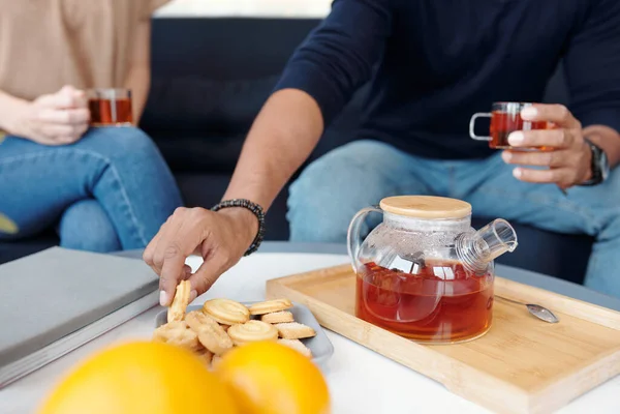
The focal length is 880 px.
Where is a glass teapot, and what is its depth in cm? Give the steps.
Pixel: (428, 268)
Edge pixels: (347, 243), (492, 289)
Apparent size = √((492 − 347)² + (289 − 243)²) = 152 px
True size ≈ 14.7 cm
Distance = focal length × true size ÷ apparent size = 880 × 14.7 ÷ 152 = 85.1 cm
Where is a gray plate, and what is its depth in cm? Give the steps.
Pixel: (300, 316)
Edge pixels: (157, 314), (331, 343)
Apparent size = √((331 − 157)² + (343 − 314)²) = 176 px
True size ≈ 16.4 cm
Distance = focal length × true size ÷ apparent size = 880 × 16.4 ÷ 176 = 82.0 cm
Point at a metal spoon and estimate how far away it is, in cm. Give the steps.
Pixel: (535, 311)
Edge pixels: (494, 295), (559, 320)
Apparent size = √((559 − 494)² + (320 − 295)²) = 70 px
True size ≈ 7.3 cm
Distance = focal length × true size ÷ apparent size = 880 × 7.3 ÷ 70 = 91.8 cm
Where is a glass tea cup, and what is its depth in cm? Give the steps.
Pixel: (506, 125)
Edge pixels: (469, 125), (552, 124)
Apparent size = √((552 − 469)² + (125 − 124)²) = 83 px
True size ≈ 11.8 cm
Distance = focal length × true size ÷ apparent size = 880 × 11.8 ÷ 83 = 125.1 cm
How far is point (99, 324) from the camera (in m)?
0.867
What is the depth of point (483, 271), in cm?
86.7
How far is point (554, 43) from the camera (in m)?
1.600
